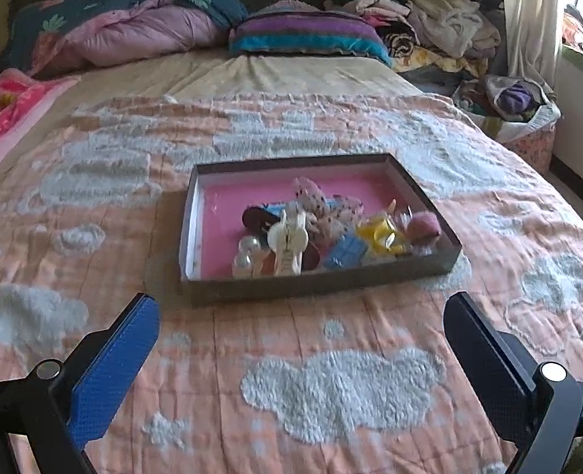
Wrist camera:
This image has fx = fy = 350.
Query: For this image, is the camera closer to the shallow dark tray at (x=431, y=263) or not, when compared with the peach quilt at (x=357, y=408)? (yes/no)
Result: no
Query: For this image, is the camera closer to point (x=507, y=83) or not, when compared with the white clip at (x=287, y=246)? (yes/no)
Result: no
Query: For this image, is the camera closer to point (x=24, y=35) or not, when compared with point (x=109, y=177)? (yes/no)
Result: no
